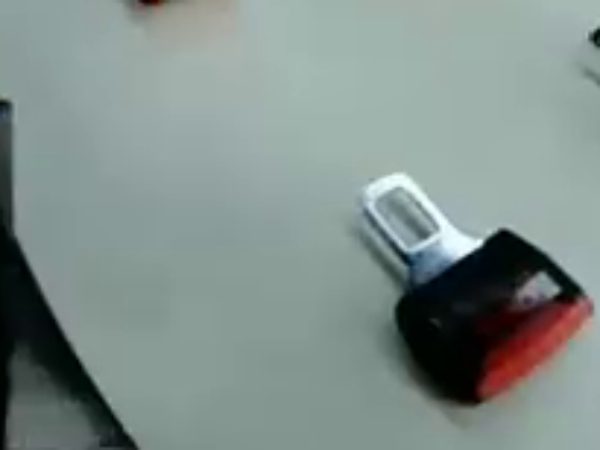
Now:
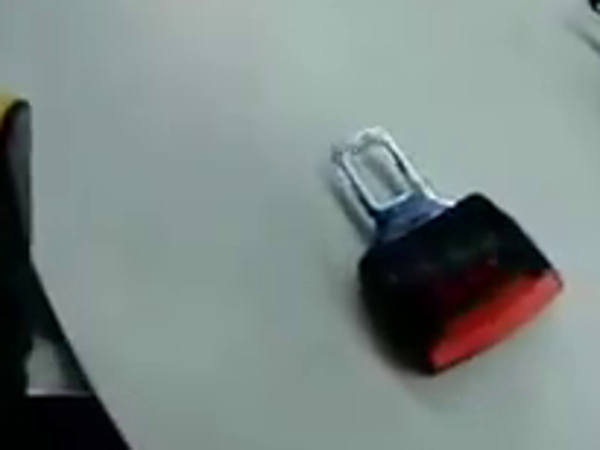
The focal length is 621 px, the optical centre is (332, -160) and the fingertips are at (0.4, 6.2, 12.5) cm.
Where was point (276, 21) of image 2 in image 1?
[284, 72]
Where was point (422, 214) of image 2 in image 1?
[452, 254]
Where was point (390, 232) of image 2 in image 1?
[423, 274]
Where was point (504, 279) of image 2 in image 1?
[539, 309]
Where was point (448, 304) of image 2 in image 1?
[488, 339]
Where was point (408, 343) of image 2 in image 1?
[452, 378]
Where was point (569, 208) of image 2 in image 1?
[589, 236]
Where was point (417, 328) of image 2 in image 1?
[461, 365]
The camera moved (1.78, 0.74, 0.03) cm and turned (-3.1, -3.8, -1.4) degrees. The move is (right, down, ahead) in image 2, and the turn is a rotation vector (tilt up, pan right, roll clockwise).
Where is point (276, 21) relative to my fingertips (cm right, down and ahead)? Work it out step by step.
In image 1: (284, 72)
Lens distortion: noticeable, but triangulation still works here
Without the rotation = (284, 72) rotated by (3.1, 3.8, 1.4) degrees = (321, 33)
Disparity in x = 321 − 276 = 45 px
Pixels from centre = 321 − 332 = -11 px
Depth = (focal length × move right − pixels from centre × move ahead) / disparity = (621 × 1.78 − (-11) × 0.03) / 45 = (1105.38 − (-0.33)) / 45 = 1105.71 / 45 = 24.6 cm
Right of the camera ≈ -2.3 cm
Down from the camera ≈ 7.5 cm
From the fingertips = (right, down, depth) − fingertips = (-2.3, 7.5, 24.6) − (0.4, 6.2, 12.5) = (-2.7, 1.3, 12.1) cm
Between the fingers? no
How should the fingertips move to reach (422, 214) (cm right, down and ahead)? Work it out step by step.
In image 1: (452, 254)
Lens distortion: too large to triangulate
Estimated depth ≈ 17.0 cm
Right of the camera ≈ 2.9 cm
Down from the camera ≈ 11.9 cm
From the fingertips = (right, down, depth) − fingertips = (2.9, 11.9, 17.0) − (0.4, 6.2, 12.5) = (2.5, 5.7, 4.5) cm
Between the fingers? no
